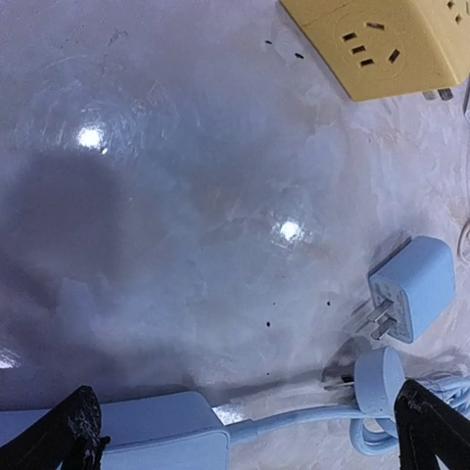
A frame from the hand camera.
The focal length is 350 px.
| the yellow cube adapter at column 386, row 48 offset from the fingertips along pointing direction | 0.064 m |
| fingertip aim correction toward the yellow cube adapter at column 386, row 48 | right by 0.052 m and up by 0.102 m |
